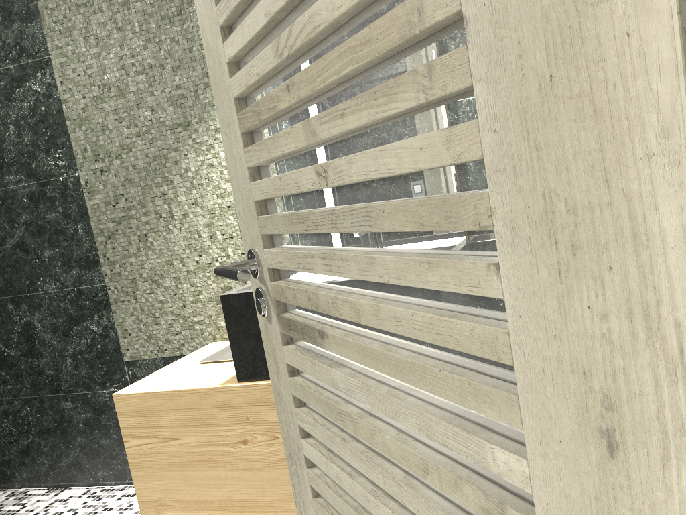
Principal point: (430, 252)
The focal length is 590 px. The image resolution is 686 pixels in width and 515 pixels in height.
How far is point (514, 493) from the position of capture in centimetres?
63

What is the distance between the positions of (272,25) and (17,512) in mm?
3249

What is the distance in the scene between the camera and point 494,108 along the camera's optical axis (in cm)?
50

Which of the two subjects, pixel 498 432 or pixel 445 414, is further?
pixel 445 414

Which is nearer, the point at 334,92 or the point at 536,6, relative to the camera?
the point at 536,6

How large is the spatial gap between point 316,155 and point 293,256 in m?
0.20

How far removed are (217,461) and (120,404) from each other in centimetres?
44

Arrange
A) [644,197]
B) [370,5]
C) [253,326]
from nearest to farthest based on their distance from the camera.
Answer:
[644,197], [370,5], [253,326]

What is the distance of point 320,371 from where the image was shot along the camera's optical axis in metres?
1.01

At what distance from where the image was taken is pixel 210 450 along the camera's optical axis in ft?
7.04

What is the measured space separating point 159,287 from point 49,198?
2.39 feet

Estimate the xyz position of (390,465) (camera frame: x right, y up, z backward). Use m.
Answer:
(-0.06, -0.32, -0.88)

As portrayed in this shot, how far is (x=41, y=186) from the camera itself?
291 cm

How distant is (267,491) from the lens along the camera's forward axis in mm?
2115

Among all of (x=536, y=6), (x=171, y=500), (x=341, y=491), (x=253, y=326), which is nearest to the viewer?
(x=536, y=6)

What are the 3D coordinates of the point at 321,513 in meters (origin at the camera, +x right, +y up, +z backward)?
(-0.22, -0.53, -1.18)

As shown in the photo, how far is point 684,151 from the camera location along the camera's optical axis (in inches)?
14.3

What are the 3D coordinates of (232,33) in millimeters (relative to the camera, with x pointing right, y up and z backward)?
(-354, 391, -1044)

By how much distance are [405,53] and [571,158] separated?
0.28 metres

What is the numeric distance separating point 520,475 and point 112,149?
2.81 metres

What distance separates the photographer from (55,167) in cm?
287

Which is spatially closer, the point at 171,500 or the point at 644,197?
the point at 644,197

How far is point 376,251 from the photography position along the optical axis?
79 cm
